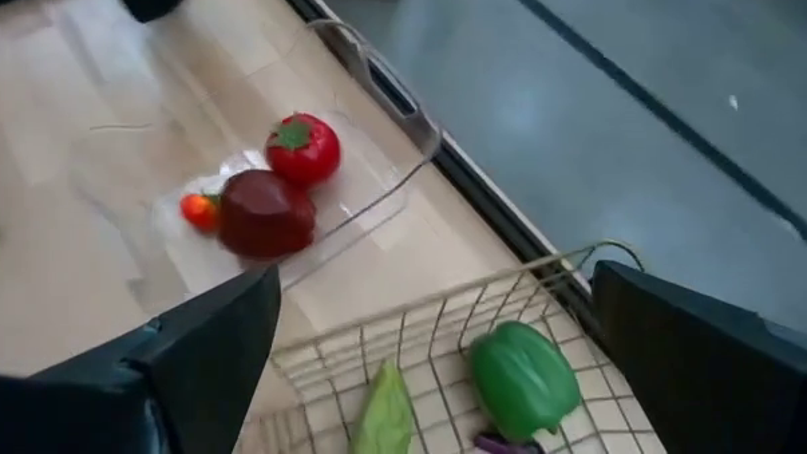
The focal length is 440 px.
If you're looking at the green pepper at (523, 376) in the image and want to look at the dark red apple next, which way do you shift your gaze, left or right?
left

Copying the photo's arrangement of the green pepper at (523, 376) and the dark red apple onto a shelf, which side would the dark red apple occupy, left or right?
left

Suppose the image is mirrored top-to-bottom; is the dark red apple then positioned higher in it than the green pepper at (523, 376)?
no

